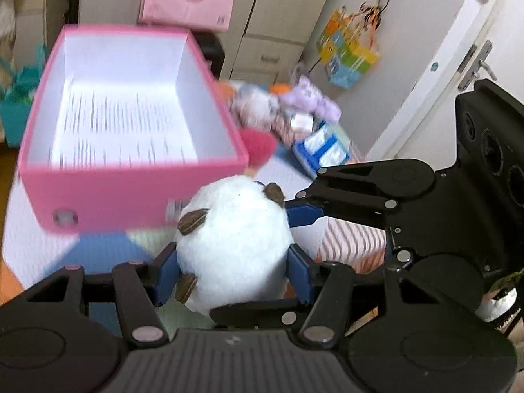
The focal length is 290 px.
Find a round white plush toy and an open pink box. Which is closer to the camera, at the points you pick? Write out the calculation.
Round white plush toy: at (235, 241), depth ≈ 13.7 cm
Open pink box: at (134, 174), depth ≈ 23.0 cm
Depths: 13.7 < 23.0
Closer to the camera: round white plush toy
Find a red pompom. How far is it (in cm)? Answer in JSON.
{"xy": [257, 143], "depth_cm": 41.1}
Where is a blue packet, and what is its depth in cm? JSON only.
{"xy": [322, 147], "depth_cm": 45.3}
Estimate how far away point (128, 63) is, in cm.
42.7
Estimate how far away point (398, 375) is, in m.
0.040
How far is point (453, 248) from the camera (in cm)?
11.2
